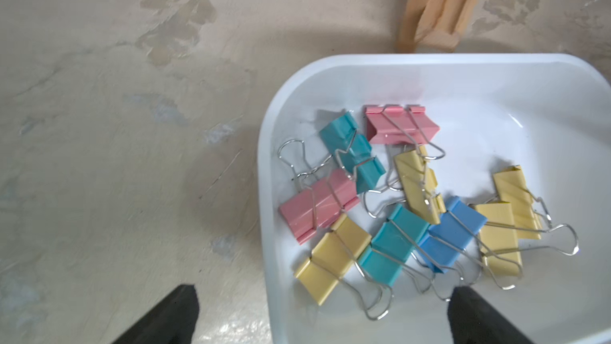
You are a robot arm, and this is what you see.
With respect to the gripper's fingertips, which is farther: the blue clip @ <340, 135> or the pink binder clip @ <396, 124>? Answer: pink binder clip
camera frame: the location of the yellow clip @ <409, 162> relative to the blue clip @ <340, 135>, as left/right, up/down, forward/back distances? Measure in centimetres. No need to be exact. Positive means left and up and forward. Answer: (-5, -2, 1)
